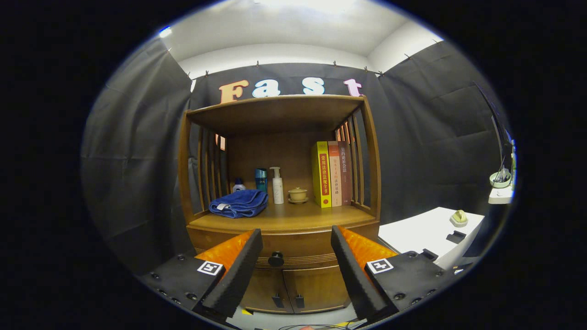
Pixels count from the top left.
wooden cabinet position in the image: column 279, row 220
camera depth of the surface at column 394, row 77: 107.5 cm
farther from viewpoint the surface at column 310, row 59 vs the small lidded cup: the surface at column 310, row 59
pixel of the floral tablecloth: floral tablecloth not found
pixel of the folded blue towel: column 239, row 203
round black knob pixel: column 276, row 258
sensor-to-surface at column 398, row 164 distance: 105.9 cm
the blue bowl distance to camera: blue bowl not visible
